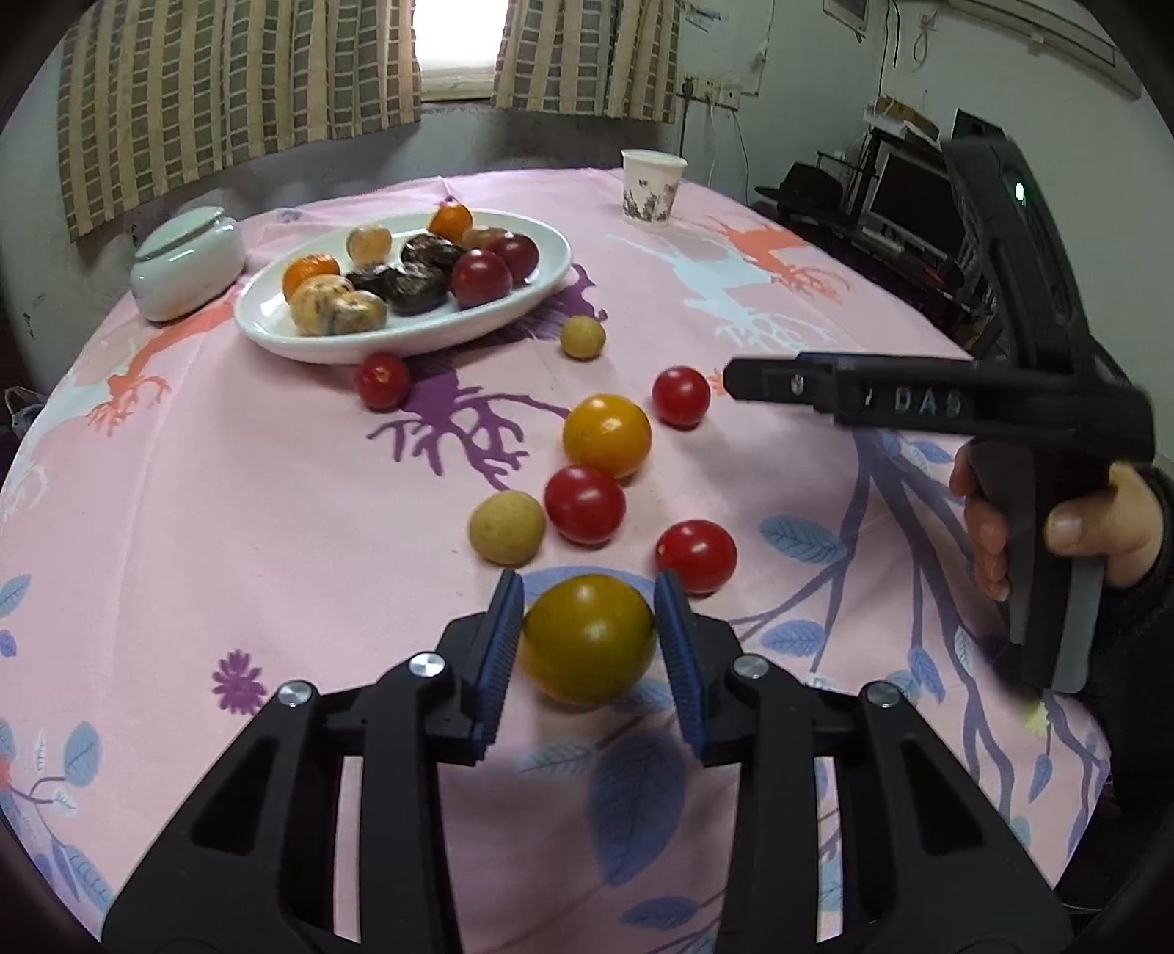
**Question:** Which way does the white plate at (263, 312) need to move relative to the camera to reach the pale round fruit at (507, 525), farther or closer? Format: JSON
**Answer:** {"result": "closer"}

**Question:** Estimate the width of the pale round fruit at (507, 525): is it below 4 cm? Format: JSON
**Answer:** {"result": true}

**Question:** Compared with the white plate at (263, 312), is the small red tomato at (695, 548) on the right or the left in the picture? Format: JSON
**Answer:** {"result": "right"}

**Question:** i need to know: does the white plate at (263, 312) go farther from the camera or closer to the camera when it's moved to the small red tomato at (695, 548)? Format: JSON
**Answer:** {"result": "closer"}

